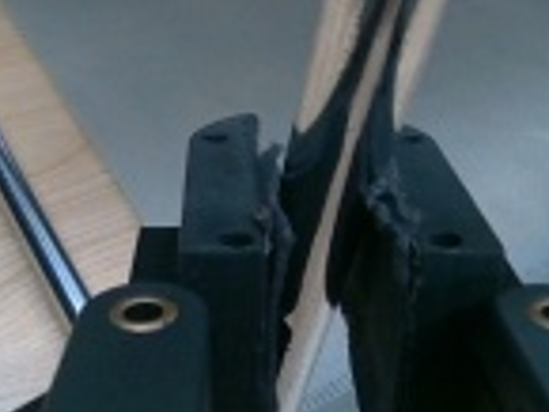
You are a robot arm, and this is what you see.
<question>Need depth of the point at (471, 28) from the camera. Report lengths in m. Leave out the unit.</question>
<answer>0.318</answer>
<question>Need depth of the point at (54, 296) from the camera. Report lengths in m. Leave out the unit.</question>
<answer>0.216</answer>
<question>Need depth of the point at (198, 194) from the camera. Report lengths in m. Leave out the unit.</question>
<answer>0.089</answer>
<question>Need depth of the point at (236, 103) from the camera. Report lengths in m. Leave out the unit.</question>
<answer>0.272</answer>
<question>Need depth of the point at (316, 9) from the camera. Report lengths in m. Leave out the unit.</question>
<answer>0.310</answer>
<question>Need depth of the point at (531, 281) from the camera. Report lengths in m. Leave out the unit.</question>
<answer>0.247</answer>
